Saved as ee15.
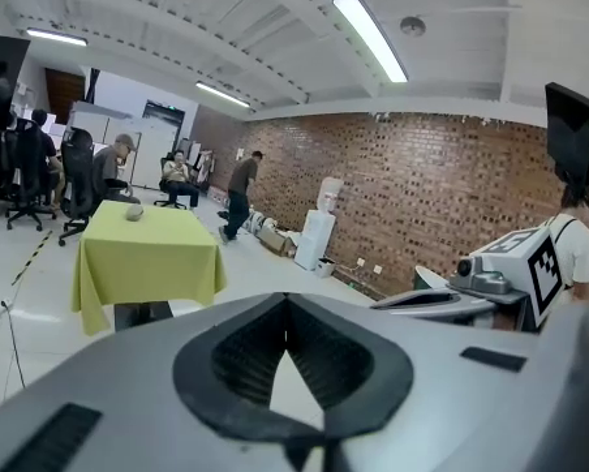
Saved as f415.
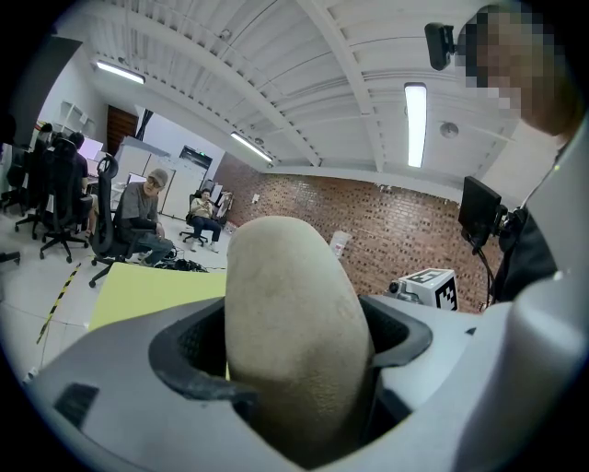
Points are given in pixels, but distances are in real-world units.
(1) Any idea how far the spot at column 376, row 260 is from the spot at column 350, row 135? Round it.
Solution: 2.2 m.
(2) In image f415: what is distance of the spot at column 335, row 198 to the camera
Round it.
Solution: 2.8 m.
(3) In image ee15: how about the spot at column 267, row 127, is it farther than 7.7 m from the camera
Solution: No.
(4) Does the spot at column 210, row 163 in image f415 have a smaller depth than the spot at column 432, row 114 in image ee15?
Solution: No.
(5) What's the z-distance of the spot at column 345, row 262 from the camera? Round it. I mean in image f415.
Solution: 2.4 m.
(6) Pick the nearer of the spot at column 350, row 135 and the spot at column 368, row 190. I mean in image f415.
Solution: The spot at column 350, row 135.
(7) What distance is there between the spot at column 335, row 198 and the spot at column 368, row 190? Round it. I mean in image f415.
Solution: 0.7 m.
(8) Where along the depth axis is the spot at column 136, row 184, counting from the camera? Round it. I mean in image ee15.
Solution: 4.2 m.
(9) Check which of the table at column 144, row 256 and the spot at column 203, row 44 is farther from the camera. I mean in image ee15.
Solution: The spot at column 203, row 44.
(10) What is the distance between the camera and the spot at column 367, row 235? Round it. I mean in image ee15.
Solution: 2.6 m.
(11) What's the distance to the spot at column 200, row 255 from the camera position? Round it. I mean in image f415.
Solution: 2.3 m.
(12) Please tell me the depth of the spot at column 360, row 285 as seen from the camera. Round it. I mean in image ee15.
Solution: 2.6 m.
